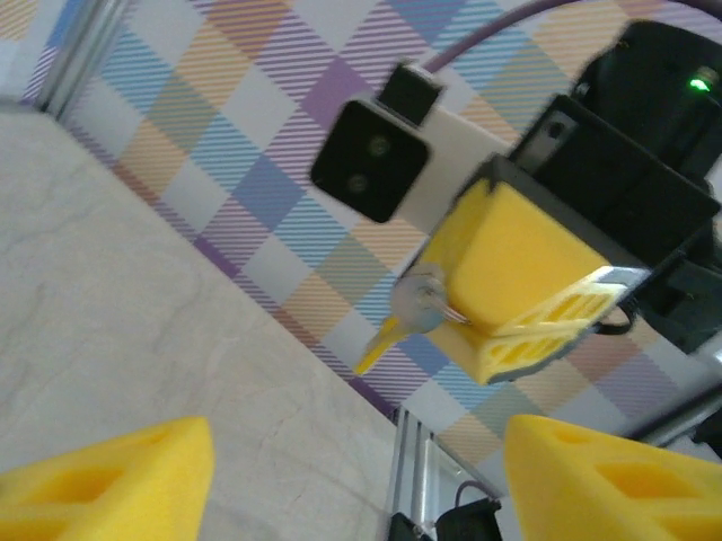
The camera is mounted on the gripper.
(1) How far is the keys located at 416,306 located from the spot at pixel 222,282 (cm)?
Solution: 58.5 cm
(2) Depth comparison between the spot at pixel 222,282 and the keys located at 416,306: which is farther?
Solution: the spot at pixel 222,282
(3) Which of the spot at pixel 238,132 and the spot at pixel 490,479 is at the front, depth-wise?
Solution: the spot at pixel 238,132
